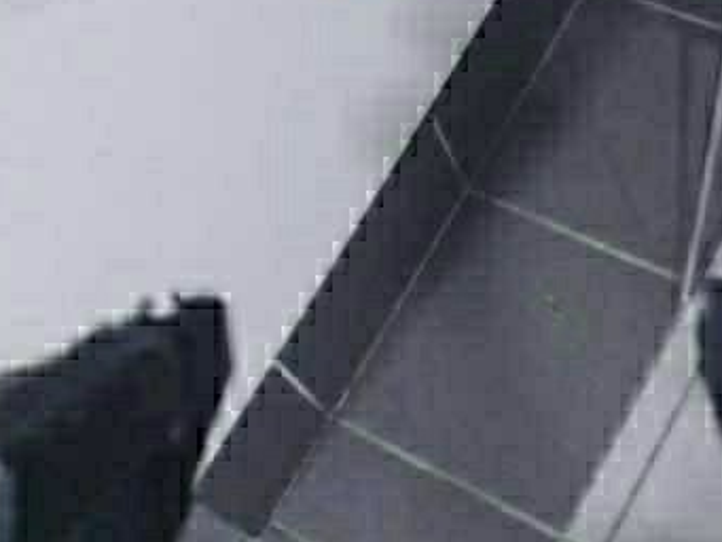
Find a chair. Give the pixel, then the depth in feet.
I can't answer that: there isn't a chair in the photo.
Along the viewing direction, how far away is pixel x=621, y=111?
approx. 4.4 feet
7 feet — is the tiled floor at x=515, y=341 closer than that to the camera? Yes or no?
yes
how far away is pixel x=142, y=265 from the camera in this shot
approx. 3.1 feet
